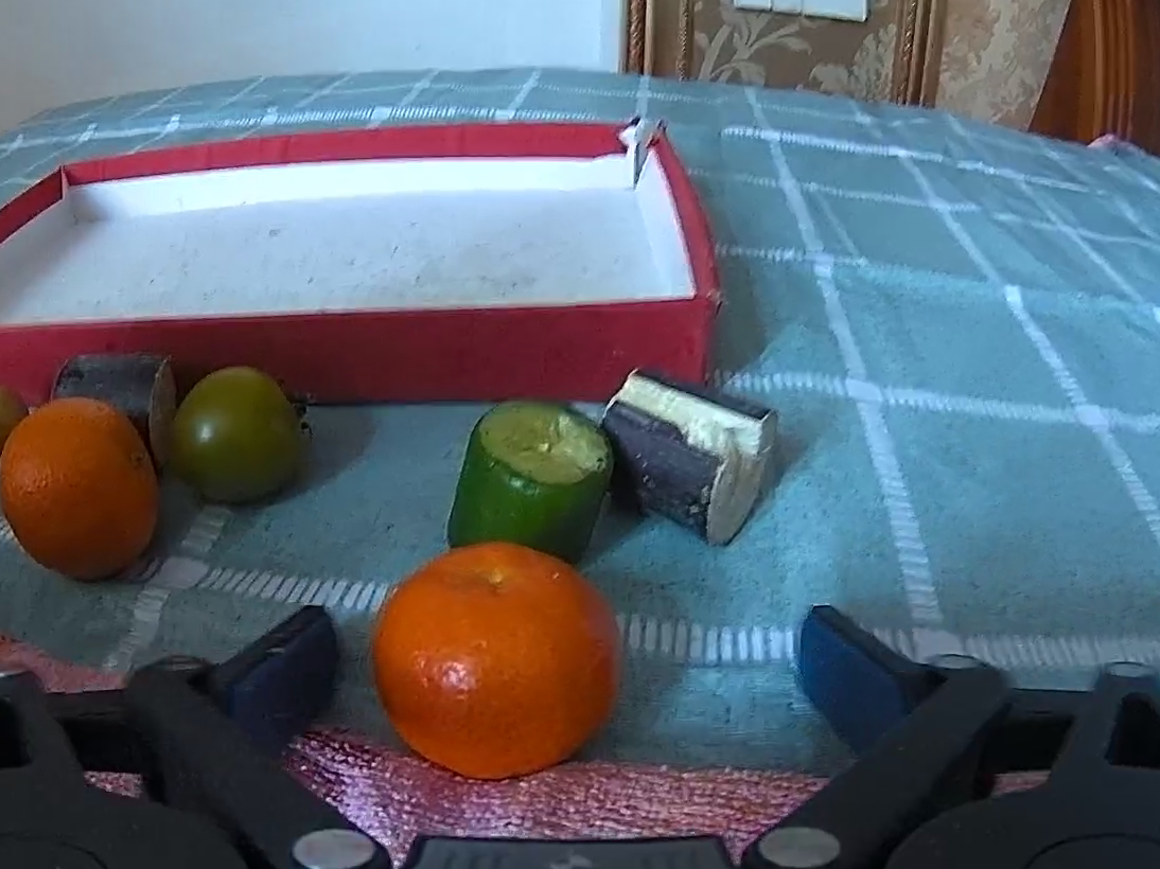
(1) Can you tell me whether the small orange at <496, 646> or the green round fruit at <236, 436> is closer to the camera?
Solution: Looking at the small orange at <496, 646> and the green round fruit at <236, 436>, the camera sits closer to the small orange.
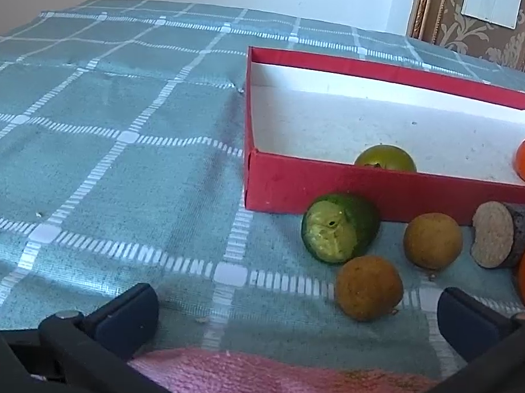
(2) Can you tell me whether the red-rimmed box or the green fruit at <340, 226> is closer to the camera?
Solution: Looking at the red-rimmed box and the green fruit at <340, 226>, the camera sits closer to the green fruit.
